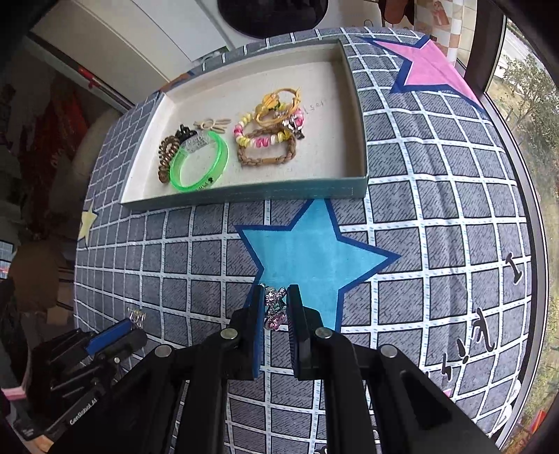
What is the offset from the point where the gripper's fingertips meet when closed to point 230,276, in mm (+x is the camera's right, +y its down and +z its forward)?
(-40, -3, 58)

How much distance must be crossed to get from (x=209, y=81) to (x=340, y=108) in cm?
21.1

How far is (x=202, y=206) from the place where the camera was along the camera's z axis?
215 mm

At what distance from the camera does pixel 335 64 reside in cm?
19.6

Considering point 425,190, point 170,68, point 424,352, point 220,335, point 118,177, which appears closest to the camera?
point 220,335

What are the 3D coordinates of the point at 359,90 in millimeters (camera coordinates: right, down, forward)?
(94, -163, 181)

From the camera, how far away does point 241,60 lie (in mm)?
217

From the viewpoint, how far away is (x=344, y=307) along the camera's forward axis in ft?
0.492

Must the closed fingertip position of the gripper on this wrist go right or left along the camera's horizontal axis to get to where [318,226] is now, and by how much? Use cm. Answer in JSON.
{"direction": "right", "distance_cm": 3.4}

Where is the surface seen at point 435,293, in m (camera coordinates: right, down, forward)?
(0.123, 0.042, 0.125)

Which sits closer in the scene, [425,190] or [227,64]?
[425,190]

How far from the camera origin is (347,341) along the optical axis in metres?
0.068

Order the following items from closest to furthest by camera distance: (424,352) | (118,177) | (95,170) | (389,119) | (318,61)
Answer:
1. (424,352)
2. (389,119)
3. (318,61)
4. (118,177)
5. (95,170)

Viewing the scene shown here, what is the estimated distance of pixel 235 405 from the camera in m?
0.159

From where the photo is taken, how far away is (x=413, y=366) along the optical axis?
0.051m

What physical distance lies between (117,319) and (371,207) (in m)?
0.350

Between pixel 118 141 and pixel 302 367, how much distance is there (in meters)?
0.534

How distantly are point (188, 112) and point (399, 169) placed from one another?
0.292m

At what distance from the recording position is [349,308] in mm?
149

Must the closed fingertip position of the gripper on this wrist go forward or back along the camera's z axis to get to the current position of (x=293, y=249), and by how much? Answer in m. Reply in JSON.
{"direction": "forward", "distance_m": 0.044}

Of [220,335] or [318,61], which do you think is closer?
[220,335]

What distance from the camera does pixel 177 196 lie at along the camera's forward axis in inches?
7.47

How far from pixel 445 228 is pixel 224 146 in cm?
22.3

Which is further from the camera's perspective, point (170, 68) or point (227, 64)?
point (170, 68)

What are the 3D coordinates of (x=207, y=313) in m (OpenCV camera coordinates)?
(-0.063, 0.071, 0.188)

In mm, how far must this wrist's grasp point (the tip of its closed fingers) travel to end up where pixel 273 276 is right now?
45

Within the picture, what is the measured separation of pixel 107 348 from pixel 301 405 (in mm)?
166
